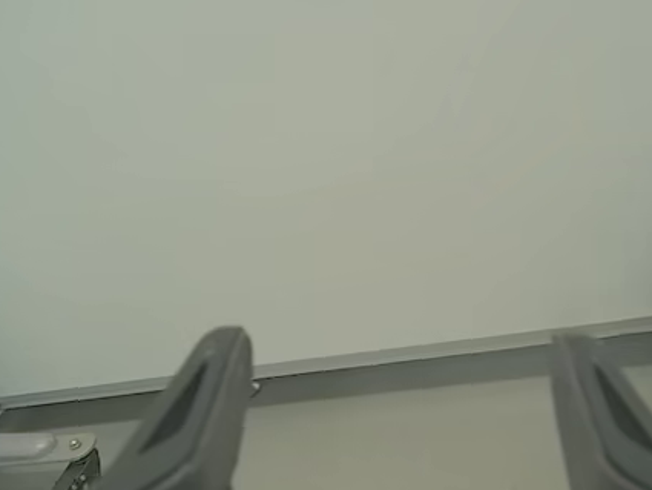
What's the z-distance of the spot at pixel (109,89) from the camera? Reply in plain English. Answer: The spot at pixel (109,89) appears at a camera distance of 32.9 inches.
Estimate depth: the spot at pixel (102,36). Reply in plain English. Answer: The spot at pixel (102,36) lies at roughly 31.9 inches from the camera.
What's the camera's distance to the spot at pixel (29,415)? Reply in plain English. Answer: Seen from the camera, the spot at pixel (29,415) lies at a depth of 43.6 inches.
